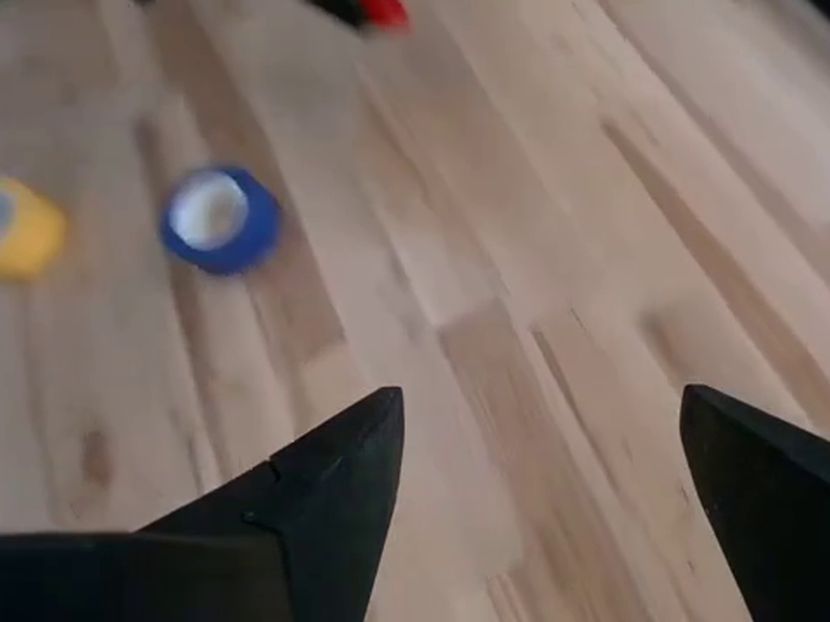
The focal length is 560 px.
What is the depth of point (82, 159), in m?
0.38
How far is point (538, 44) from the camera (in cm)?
34.6
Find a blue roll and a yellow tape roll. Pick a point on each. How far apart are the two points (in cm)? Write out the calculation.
Blue roll: pixel (220, 218), depth: about 34.1 cm
Yellow tape roll: pixel (6, 227), depth: about 34.0 cm
Offset across the image: about 13.2 cm
Depth offset = 34.1 - 34.0 = 0.1 cm
Total distance = sqrt(offset across the image^2 + depth offset^2) = sqrt(13.2^2 + 0.1^2) = 13.2 cm
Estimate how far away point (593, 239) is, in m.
0.29
